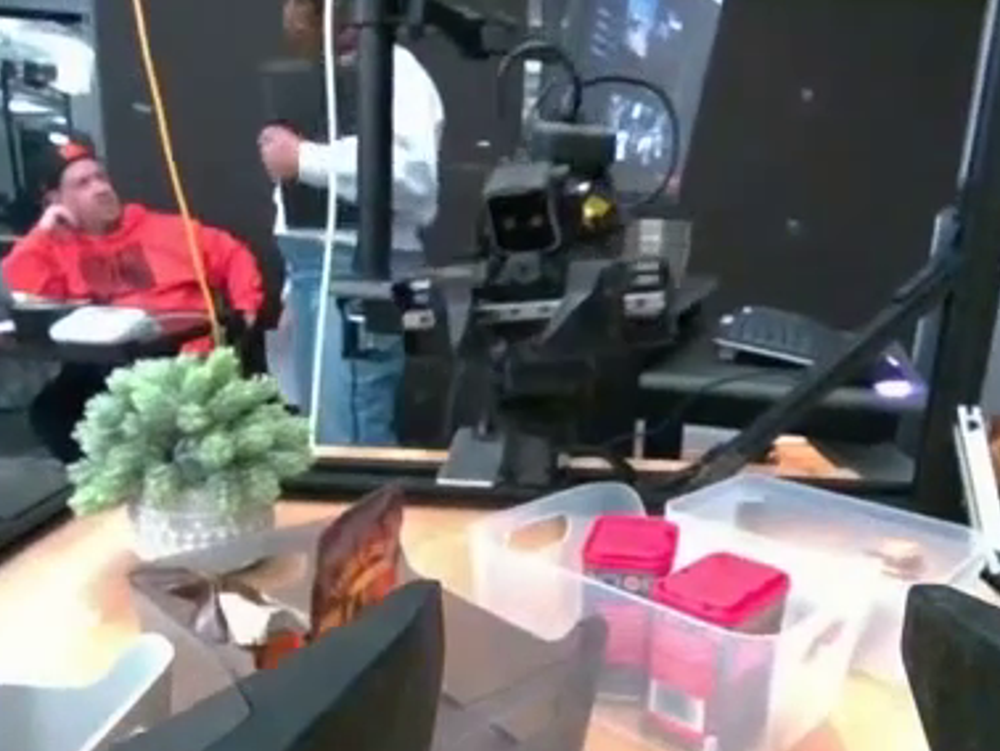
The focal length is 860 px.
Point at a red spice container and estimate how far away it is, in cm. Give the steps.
Position in the image: (712, 654)
Endpoints: (652, 649), (770, 669)
Apparent size = √((770 − 652)² + (669 − 649)²) = 120 px
Physical size ≈ 5.5 cm
Depth = focal length × physical size / apparent size = 860 × 5.5 / 120 = 39.4 cm
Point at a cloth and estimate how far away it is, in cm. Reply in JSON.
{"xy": [125, 268], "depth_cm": 246.6}
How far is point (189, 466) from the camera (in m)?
0.539
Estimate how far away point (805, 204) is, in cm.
250.8
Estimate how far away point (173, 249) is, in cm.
249.5
